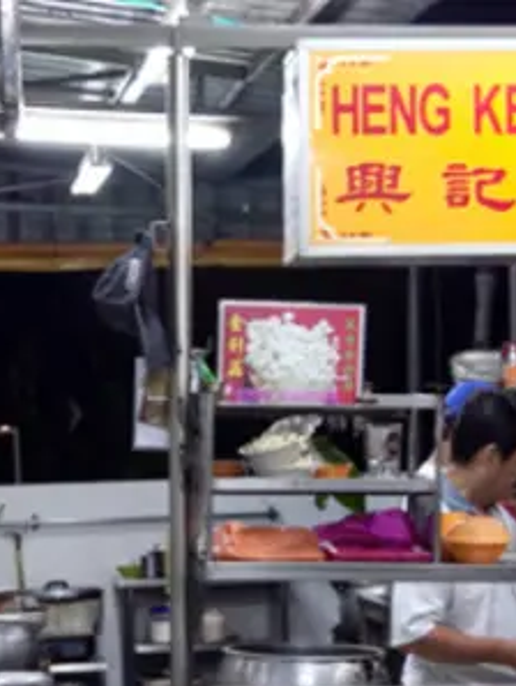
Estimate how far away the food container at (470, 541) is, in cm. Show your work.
Edge pixels: (439, 537), (510, 537)
Physical size ≈ 17.5 cm
Size in the image = 510 − 439 = 71 px
Focal length ≈ 1720 px
Distance = focal length × physical size ÷ size in the image = 1720 × 17.5 ÷ 71 = 423.9 cm
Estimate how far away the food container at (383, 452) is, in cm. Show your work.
Edge pixels: (383, 422), (383, 475)
Physical size ≈ 16.2 cm
Size in the image = 475 − 422 = 53 px
Distance = focal length × physical size ÷ size in the image = 1720 × 16.2 ÷ 53 = 525.7 cm
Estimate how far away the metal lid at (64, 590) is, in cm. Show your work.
Edge pixels: (38, 591), (101, 591)
Physical size ≈ 36.9 cm
Size in the image = 101 − 38 = 63 px
Distance = focal length × physical size ÷ size in the image = 1720 × 36.9 ÷ 63 = 1007.4 cm
